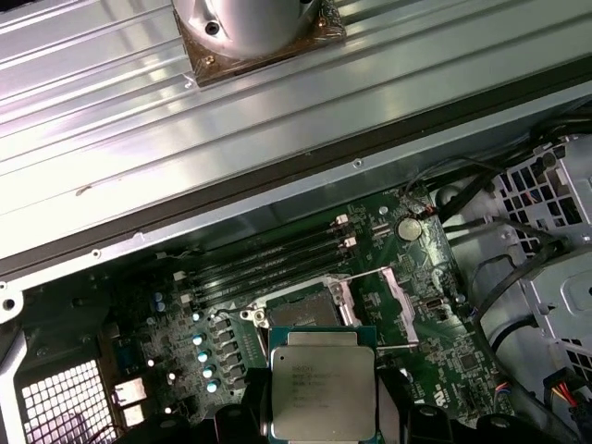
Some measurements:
Say how far point 461,315 is from point 279,77. In cm, please. Roughly is fine. Number only.
Answer: 29
Now find how far point 323,90 is from point 475,88. In cm, please. Roughly is fine. Number only.
Answer: 15
Please tell me the depth of point 323,90 as seen from the camera. In cm, please. Roughly is fine. Number only.
Answer: 37
Does point 556,236 or point 475,88 sit farther from the camera?
Answer: point 475,88
